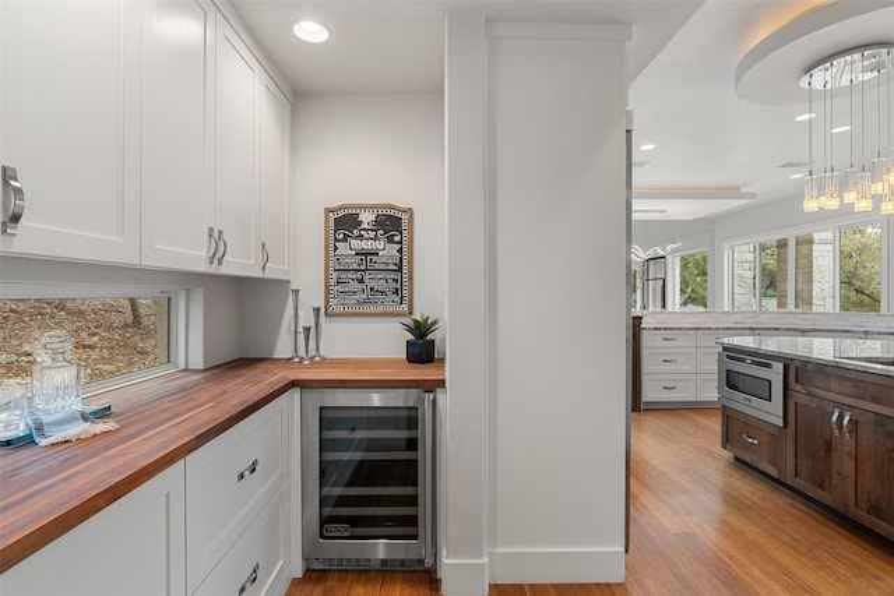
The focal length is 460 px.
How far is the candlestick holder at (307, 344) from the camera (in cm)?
261.1
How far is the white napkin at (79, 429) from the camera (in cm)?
120.2
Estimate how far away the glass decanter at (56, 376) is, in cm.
127.3
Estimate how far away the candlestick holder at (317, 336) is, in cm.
270.8
